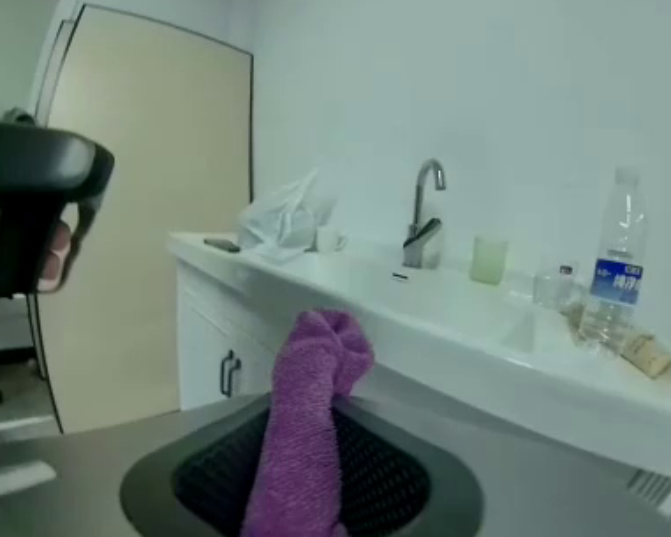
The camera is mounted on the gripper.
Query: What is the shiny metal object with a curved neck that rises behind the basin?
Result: A faucet
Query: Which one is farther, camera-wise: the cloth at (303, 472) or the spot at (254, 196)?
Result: the spot at (254, 196)
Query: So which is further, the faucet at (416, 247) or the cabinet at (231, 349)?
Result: the faucet
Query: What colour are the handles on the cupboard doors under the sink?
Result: The handles are black.
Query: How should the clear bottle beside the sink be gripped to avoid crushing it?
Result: Gently, around its middle
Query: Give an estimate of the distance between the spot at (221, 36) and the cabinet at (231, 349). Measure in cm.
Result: roughly 190.9 centimeters
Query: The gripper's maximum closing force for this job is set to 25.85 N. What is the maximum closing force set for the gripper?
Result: 25.85 N
